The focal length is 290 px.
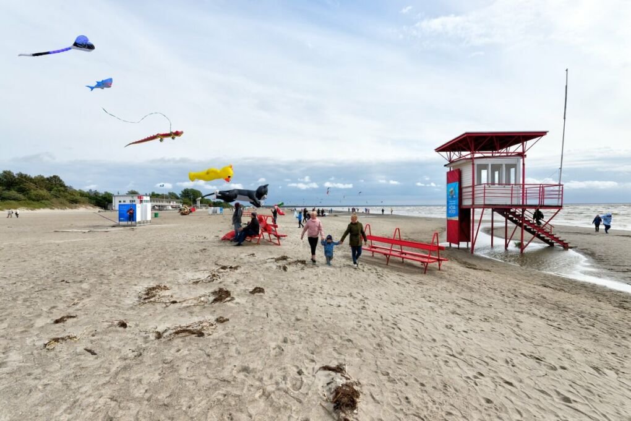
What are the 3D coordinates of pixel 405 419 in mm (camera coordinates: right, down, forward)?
(884, 2050, 2820)

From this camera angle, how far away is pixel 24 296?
5477 mm

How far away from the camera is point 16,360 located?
346 centimetres

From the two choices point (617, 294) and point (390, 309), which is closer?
point (390, 309)

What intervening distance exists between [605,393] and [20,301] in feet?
29.9

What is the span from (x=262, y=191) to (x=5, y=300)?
15.6 metres

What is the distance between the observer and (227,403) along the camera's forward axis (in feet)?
9.38

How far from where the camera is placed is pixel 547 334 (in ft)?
16.6

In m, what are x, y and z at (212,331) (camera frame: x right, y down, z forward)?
(-1.55, 1.82, 4.31)

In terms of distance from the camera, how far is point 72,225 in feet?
80.0

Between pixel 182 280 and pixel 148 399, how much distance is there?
427cm

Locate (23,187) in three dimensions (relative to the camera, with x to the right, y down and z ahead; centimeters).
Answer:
(-7061, -560, 6938)

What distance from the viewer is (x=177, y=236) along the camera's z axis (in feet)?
49.4

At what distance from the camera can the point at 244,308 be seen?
521cm

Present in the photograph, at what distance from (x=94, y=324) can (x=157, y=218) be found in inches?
1474

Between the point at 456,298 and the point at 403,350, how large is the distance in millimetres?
3328

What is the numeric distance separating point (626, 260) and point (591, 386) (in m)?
13.8

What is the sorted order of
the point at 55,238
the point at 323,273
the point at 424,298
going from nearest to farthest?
1. the point at 424,298
2. the point at 323,273
3. the point at 55,238

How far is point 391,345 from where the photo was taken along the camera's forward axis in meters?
4.21

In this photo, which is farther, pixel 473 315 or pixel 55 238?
pixel 55 238

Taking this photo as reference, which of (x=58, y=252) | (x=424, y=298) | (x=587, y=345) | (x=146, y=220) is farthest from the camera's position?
(x=146, y=220)

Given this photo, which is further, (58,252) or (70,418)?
(58,252)

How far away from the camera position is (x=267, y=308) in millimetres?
5270
